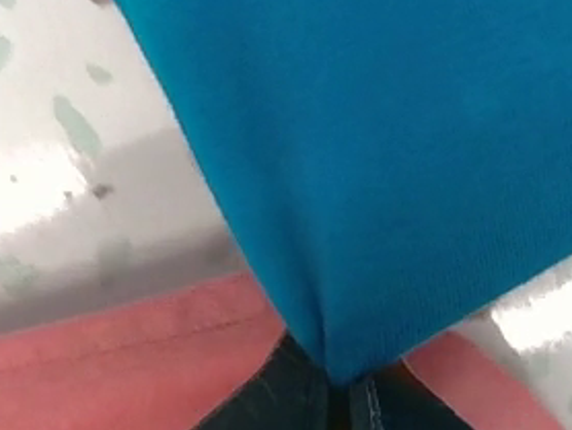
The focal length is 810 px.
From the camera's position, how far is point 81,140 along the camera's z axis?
0.718ft

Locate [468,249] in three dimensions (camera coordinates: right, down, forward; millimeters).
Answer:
(46, 9, 200)

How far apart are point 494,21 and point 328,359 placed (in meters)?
0.109

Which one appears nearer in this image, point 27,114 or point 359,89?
point 359,89

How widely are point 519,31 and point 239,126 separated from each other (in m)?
0.070

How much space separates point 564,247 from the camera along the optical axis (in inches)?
8.10

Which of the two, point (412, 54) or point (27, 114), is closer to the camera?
point (412, 54)

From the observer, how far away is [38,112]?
0.219 metres

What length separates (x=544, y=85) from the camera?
192 mm

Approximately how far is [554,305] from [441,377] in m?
0.036

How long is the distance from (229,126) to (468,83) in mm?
58

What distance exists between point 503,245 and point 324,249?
4.7cm

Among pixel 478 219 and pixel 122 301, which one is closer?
pixel 478 219

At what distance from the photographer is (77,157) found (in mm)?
220

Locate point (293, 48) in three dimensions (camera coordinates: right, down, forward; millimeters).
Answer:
(2, -39, 191)

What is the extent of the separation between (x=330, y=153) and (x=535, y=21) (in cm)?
5.8

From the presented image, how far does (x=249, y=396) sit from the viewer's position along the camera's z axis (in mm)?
99

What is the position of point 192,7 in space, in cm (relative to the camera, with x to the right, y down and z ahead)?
(-2.1, -4.8, 19.0)

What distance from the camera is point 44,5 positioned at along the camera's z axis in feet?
0.702

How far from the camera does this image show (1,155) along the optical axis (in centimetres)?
22.1

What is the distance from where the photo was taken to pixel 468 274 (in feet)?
0.663
